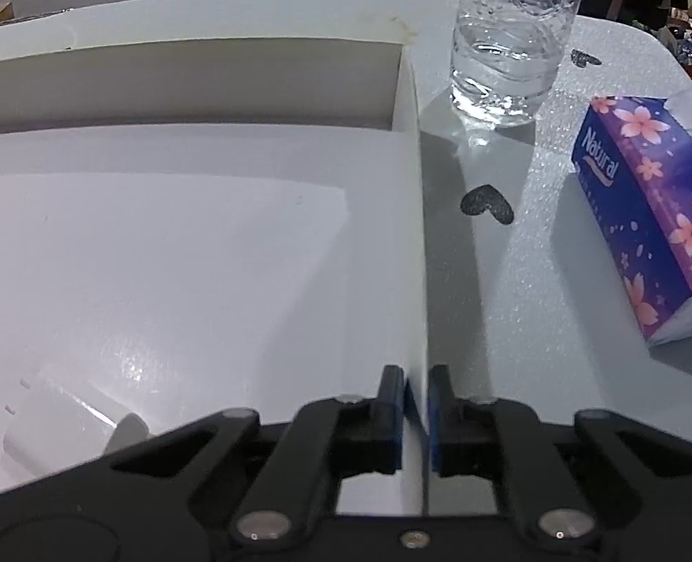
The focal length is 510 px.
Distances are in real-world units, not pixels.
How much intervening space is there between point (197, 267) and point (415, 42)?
0.749ft

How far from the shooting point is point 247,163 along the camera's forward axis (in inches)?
10.37

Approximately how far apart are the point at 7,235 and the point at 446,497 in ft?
0.818

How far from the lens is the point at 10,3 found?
3.138 ft

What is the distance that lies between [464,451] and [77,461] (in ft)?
0.427

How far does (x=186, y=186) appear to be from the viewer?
0.834 ft

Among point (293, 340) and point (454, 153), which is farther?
point (454, 153)

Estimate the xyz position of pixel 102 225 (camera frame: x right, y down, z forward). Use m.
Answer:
(-0.124, -0.026, 0.240)

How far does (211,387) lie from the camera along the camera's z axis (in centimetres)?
19.3

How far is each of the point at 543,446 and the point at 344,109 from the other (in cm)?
23.8

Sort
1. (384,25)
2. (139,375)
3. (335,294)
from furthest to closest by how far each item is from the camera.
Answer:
1. (384,25)
2. (335,294)
3. (139,375)

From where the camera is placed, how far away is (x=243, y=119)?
0.933ft

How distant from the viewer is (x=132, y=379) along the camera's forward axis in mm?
195

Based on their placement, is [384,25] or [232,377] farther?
[384,25]

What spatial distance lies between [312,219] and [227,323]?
6.5 cm

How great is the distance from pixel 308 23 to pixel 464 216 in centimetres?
21.3

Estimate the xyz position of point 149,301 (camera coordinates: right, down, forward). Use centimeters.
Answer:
(-8.6, 1.0, 21.5)

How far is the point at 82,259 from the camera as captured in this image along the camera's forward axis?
0.747 ft

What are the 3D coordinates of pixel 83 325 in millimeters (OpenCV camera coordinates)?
(-117, 21, 208)

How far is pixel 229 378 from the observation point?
196mm

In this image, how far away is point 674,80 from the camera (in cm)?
32.7

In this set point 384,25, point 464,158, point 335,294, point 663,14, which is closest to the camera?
point 335,294

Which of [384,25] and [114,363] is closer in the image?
[114,363]
